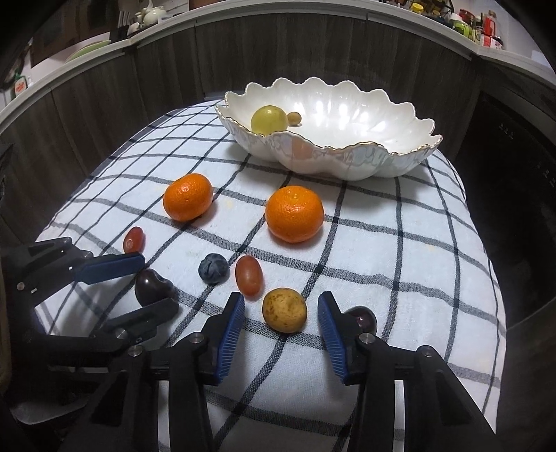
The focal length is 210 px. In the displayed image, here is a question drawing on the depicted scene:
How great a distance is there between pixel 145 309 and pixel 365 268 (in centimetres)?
15.2

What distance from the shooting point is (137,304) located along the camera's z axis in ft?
0.427

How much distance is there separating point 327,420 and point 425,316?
97 millimetres

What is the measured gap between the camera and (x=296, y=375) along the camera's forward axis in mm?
106

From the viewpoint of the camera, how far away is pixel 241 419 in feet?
0.286

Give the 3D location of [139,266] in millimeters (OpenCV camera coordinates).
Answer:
(-111, 21, 140)

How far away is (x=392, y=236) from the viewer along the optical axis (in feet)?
0.551

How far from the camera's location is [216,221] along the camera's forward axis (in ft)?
0.600

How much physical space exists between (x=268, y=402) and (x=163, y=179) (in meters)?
0.251

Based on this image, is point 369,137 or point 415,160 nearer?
point 415,160

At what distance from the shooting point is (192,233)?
17.4 centimetres

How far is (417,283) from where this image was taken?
0.452 feet

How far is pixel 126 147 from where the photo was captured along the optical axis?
0.951 ft

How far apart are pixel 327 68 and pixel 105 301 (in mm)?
765

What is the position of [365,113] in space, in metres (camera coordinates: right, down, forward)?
(0.142, -0.212, 0.296)

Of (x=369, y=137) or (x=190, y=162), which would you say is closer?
(x=190, y=162)

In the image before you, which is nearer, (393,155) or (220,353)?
(220,353)
